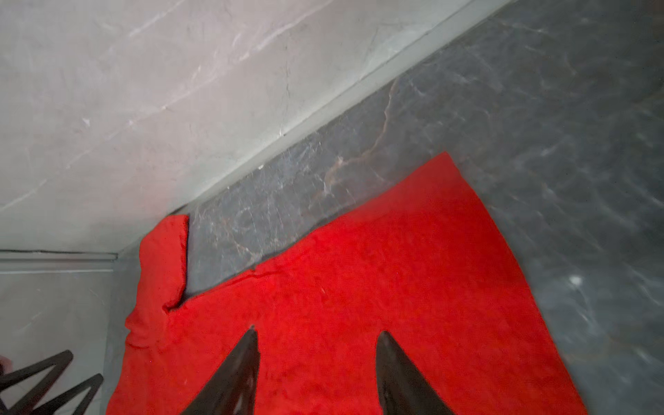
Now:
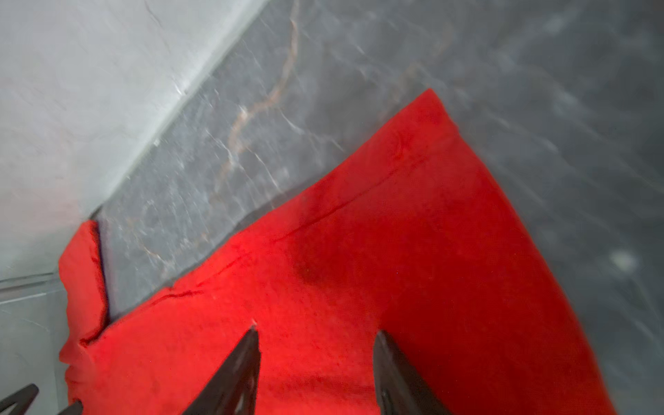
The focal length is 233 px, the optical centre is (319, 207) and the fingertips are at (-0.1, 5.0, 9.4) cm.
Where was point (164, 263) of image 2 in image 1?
[251, 254]
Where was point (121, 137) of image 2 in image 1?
[228, 158]
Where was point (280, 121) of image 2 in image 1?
[368, 171]
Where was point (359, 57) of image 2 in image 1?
[429, 144]
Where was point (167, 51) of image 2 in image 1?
[285, 110]
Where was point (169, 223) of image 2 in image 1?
[262, 226]
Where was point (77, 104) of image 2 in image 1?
[215, 135]
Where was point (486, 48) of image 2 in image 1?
[508, 157]
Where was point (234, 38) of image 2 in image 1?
[335, 110]
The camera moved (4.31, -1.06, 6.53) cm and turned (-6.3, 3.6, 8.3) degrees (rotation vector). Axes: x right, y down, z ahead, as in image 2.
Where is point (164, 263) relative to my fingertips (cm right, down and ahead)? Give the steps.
In image 1: (251, 254)
Lens distortion: small
With the camera's turn undone = (251, 254) rotated by (6.3, -3.6, -8.3) degrees = (242, 239)
Parallax in x = 242 - 164 = 78 px
Pixels from centre = 242 - 319 = -77 px
Depth = (focal length · move right - pixels from centre · move ahead) / parallax = (233 · 4.31 - (-77) · 6.53) / 78 = (1004.23 - (-502.81)) / 78 = 1507.04 / 78 = 19.3 cm
Right of the camera ≈ -12.9 cm
Down from the camera ≈ 4.3 cm
From the fingertips = (right, down, depth) - fingertips = (-12.9, 4.3, 19.3) - (-0.1, 5.0, 9.4) = (-12.8, -0.7, 9.9) cm
Between the fingers? no
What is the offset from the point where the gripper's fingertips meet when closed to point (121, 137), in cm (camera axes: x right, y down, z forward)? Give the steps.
In image 1: (228, 158)
Lens distortion: small
With the camera's turn undone = (228, 158) rotated by (6.3, -3.6, -8.3) degrees = (199, 144)
Parallax in x = 199 - 121 = 78 px
Pixels from centre = 199 - 319 = -120 px
Depth = (focal length · move right - pixels from centre · move ahead) / parallax = (233 · 4.31 - (-120) · 6.53) / 78 = (1004.23 - (-783.6)) / 78 = 1787.83 / 78 = 22.9 cm
Right of the camera ≈ -19.4 cm
Down from the camera ≈ -6.4 cm
From the fingertips = (right, down, depth) - fingertips = (-19.4, -6.4, 22.9) - (-0.1, 5.0, 9.4) = (-19.3, -11.4, 13.5) cm
Between the fingers? no
